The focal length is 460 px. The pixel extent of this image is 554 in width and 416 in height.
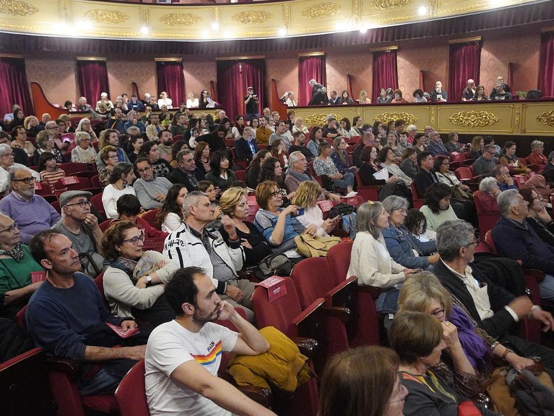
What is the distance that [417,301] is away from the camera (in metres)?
1.84

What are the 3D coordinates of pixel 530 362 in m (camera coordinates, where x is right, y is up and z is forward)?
(1.11, -0.67, 2.00)

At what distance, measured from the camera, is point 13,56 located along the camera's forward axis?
37.9ft

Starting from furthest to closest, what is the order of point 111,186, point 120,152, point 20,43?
1. point 20,43
2. point 120,152
3. point 111,186

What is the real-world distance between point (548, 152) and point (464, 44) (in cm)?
413

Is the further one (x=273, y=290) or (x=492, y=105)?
(x=492, y=105)

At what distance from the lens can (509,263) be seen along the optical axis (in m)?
2.70

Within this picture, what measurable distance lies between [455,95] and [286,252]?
9.68 m

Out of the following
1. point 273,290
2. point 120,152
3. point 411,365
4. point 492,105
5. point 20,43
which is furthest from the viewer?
point 20,43

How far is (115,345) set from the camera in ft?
7.04

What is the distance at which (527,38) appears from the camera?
10.3 meters

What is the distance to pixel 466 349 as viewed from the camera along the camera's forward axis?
196cm

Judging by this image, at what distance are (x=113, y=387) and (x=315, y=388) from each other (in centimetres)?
87

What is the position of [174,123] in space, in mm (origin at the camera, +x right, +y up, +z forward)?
(-2173, 1806, 9760)

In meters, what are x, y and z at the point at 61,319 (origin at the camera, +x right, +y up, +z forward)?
(-0.92, -0.48, 1.98)

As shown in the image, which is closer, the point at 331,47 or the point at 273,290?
the point at 273,290

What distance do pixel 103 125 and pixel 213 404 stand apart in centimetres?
900

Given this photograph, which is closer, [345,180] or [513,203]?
[513,203]

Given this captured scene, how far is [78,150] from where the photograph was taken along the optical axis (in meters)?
6.09

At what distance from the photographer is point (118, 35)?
1225 centimetres

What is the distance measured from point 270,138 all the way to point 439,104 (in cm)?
416

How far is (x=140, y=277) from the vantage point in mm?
2342

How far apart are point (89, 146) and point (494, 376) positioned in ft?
18.7
